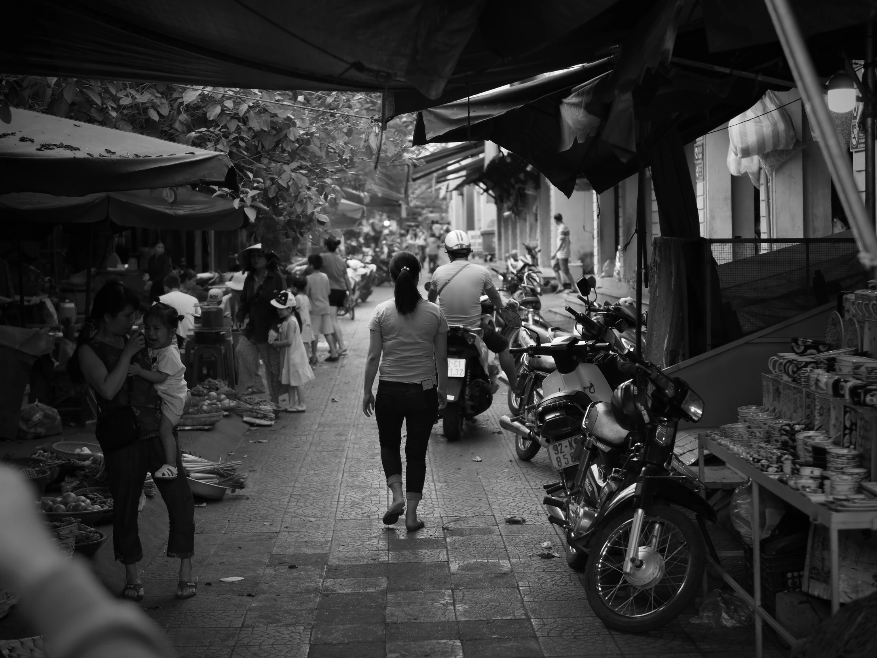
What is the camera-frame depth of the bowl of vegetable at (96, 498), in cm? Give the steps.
Edge pixels: (74, 492), (109, 492)
Actual span parallel to the image plane ≈ 24.8 cm
Span in pixels = 109 − 74 = 35 px
Focal length ≈ 900 px
Distance = focal length × actual span ÷ span in pixels = 900 × 24.8 ÷ 35 = 637.7 cm
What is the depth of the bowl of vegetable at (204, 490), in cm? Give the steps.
Edge pixels: (186, 479), (227, 489)
Actual span parallel to the image plane ≈ 32.9 cm
Span in pixels = √((227 − 186)² + (489 − 479)²) = 42 px
Distance = focal length × actual span ÷ span in pixels = 900 × 32.9 ÷ 42 = 705.0 cm
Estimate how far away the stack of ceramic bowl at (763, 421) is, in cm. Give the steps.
Edge pixels: (745, 420), (777, 417)
Actual span parallel to the image plane ≈ 16.1 cm
Span in pixels = √((777 − 745)² + (420 − 417)²) = 32 px
Distance = focal length × actual span ÷ span in pixels = 900 × 16.1 ÷ 32 = 452.8 cm
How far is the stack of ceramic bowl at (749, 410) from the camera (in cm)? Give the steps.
Edge pixels: (737, 412), (769, 410)
Actual span parallel to the image plane ≈ 16.8 cm
Span in pixels = √((769 − 737)² + (412 − 410)²) = 32 px
Distance = focal length × actual span ÷ span in pixels = 900 × 16.8 ÷ 32 = 472.5 cm
